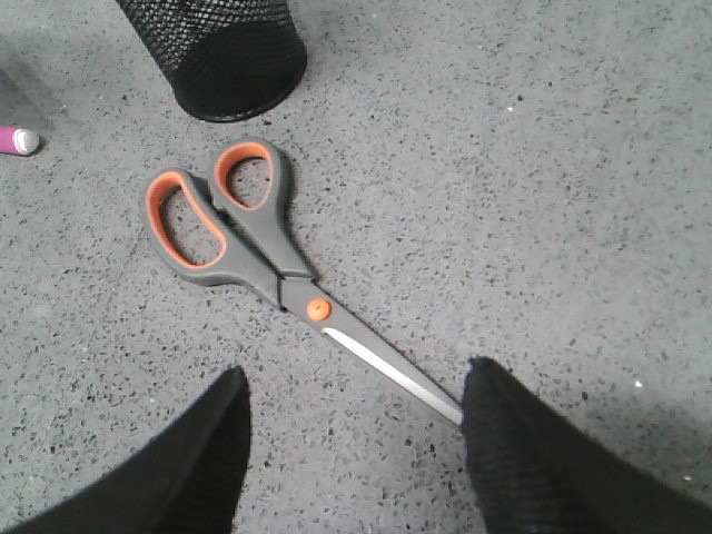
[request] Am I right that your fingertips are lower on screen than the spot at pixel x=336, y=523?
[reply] no
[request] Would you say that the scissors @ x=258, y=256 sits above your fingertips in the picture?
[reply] yes
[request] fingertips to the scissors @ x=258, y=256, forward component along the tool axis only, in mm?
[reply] 140
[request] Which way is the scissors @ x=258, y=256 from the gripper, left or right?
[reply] left
